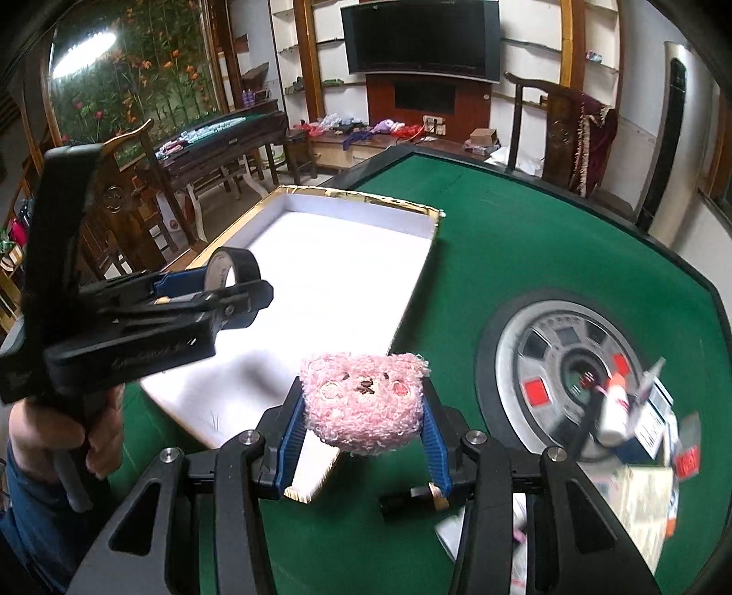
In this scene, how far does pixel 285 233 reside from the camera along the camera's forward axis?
34.9 cm

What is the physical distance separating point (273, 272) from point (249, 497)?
27.5 cm

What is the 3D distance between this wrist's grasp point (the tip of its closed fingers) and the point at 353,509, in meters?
0.101

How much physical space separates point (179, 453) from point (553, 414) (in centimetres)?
24.4

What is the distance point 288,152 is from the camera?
2.012 meters

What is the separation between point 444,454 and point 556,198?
560 mm

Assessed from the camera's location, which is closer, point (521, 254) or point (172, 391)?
point (172, 391)

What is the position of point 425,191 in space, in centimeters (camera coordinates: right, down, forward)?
(10.4, -19.8, 42.9)

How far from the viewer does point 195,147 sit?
1089 millimetres

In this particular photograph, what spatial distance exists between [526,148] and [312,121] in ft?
6.541

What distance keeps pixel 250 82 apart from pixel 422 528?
358.4cm

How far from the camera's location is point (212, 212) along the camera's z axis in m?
2.067

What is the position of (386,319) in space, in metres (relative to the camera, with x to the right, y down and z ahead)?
(0.021, 0.008, 0.255)

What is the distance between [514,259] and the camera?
1.003ft

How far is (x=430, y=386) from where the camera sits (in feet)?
0.347

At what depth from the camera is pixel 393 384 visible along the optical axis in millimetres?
104

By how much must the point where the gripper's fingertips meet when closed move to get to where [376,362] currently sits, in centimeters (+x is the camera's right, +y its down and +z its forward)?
(0.5, -1.6, -1.7)

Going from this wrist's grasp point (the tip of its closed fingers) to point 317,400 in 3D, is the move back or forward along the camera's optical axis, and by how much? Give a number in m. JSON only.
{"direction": "back", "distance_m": 0.030}

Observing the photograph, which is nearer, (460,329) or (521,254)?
(460,329)

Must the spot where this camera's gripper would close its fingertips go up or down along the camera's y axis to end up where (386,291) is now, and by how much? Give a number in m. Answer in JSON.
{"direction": "up", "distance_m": 0.055}

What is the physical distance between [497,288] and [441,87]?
2.159 meters

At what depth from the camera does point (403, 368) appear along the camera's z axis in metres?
0.111

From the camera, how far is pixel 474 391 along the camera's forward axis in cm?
20.6

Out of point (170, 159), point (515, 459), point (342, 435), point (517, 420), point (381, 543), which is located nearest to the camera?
point (515, 459)

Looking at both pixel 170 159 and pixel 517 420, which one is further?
pixel 170 159

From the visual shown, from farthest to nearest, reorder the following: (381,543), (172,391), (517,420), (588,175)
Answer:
(588,175), (172,391), (517,420), (381,543)

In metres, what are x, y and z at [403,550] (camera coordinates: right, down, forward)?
(0.027, 0.156, 0.133)
